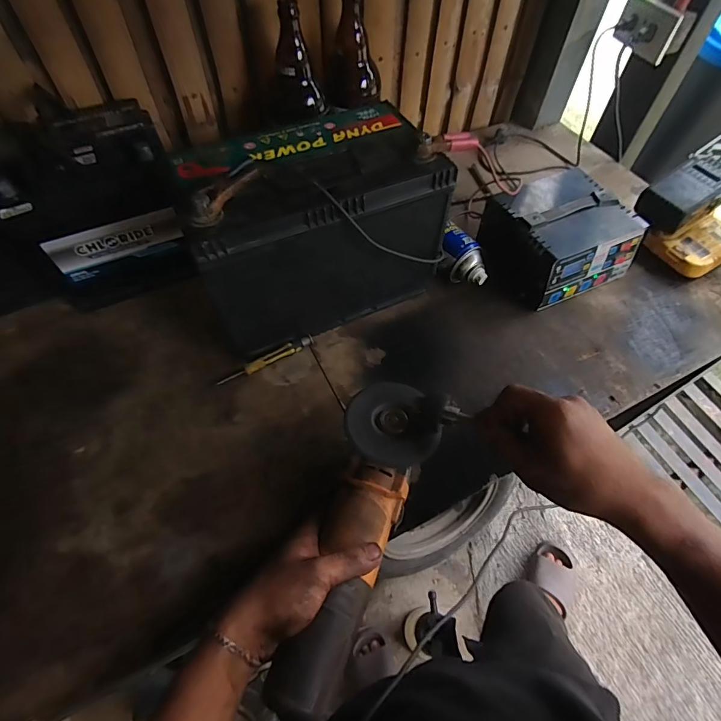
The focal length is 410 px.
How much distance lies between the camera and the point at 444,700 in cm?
37.0

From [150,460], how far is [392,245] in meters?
0.38

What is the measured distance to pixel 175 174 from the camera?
0.44 metres

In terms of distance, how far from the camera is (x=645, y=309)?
0.61m

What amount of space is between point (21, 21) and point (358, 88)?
1.405 ft

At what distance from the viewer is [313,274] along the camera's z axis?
0.50 m

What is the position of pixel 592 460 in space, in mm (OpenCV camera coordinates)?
(171, 74, 302)

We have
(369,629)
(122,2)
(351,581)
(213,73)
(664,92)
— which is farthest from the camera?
(369,629)

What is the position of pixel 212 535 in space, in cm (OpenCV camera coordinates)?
(-15.7, 18.5, 43.5)

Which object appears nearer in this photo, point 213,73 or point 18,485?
point 18,485

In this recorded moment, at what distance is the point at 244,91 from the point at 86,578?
2.251ft

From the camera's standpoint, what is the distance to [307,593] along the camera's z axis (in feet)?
1.02

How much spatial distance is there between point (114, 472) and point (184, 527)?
0.11 meters

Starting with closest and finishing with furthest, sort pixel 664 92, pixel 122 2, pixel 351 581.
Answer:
1. pixel 351 581
2. pixel 122 2
3. pixel 664 92

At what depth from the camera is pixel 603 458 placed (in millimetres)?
303

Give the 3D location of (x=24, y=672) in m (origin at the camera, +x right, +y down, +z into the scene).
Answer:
(-0.300, 0.279, 0.366)

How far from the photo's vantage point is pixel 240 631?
0.968 ft

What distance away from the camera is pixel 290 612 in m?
0.30

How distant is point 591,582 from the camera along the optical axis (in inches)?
46.24

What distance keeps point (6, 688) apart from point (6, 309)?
1.542ft

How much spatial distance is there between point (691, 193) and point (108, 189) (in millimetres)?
802

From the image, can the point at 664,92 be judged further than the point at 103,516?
Yes
